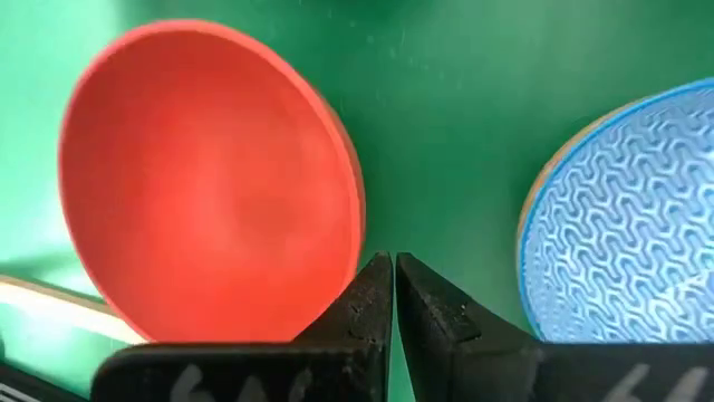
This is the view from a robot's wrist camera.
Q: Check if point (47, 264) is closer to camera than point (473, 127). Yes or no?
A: No.
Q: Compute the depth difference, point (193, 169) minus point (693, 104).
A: About 8.7 cm.
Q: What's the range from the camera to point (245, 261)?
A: About 20.1 cm.
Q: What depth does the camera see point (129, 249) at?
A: About 17.7 cm.
